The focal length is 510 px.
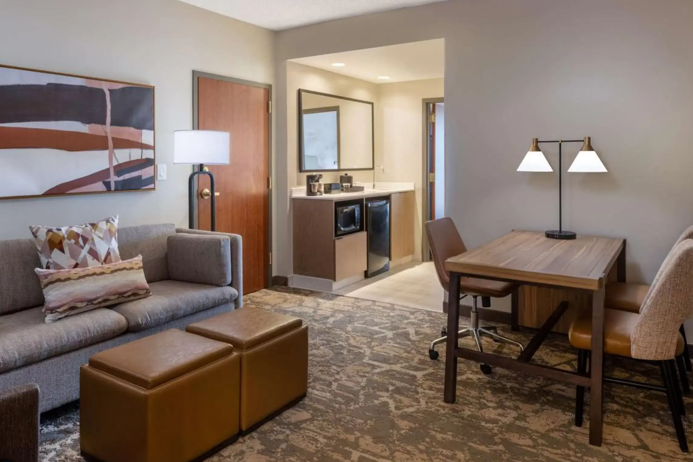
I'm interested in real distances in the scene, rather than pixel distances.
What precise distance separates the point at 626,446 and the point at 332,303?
9.09ft

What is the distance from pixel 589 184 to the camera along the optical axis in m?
3.56

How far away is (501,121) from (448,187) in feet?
2.18

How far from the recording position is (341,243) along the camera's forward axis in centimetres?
503

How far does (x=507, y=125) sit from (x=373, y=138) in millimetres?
2858

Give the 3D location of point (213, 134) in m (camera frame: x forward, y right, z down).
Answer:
(3.75, -0.97, -0.71)

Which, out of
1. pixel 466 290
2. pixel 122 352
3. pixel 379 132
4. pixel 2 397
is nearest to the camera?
pixel 2 397

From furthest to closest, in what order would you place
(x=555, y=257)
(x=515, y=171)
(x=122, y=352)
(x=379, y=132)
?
1. (x=379, y=132)
2. (x=515, y=171)
3. (x=555, y=257)
4. (x=122, y=352)

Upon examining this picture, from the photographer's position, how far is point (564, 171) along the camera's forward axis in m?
3.63

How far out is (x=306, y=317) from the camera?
165 inches

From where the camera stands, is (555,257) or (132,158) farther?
(132,158)

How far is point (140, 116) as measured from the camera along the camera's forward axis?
393 centimetres

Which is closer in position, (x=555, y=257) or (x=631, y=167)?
(x=555, y=257)

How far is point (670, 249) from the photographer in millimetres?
3289

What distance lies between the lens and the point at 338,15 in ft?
14.9

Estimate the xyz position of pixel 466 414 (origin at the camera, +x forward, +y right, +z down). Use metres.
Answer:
(2.53, 0.59, 0.90)

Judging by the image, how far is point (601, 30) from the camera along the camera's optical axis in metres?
3.42

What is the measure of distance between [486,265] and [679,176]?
1.75 meters

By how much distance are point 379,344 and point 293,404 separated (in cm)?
102

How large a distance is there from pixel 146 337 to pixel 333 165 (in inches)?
142

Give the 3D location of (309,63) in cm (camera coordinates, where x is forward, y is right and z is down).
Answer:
(525, -38, -174)

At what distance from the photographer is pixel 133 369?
2.01 meters
